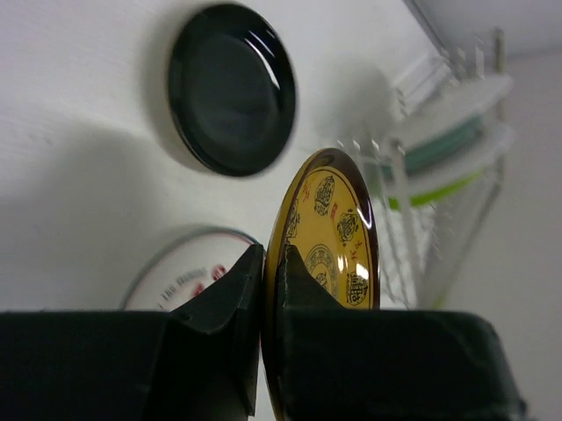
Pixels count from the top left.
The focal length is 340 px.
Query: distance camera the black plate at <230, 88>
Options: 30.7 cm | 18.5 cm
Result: 30.7 cm
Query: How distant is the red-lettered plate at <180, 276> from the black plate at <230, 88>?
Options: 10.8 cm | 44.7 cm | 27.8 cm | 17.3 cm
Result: 17.3 cm
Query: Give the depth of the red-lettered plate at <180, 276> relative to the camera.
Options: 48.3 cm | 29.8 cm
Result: 29.8 cm
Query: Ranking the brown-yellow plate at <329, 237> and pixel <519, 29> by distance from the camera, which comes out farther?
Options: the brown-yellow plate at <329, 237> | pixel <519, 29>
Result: pixel <519, 29>
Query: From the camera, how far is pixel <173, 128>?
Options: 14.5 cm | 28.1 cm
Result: 28.1 cm
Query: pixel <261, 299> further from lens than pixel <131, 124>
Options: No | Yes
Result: No
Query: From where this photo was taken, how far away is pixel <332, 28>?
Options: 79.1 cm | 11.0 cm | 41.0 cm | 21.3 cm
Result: 41.0 cm
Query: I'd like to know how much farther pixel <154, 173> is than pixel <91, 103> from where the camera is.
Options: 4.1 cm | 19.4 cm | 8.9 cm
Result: 4.1 cm
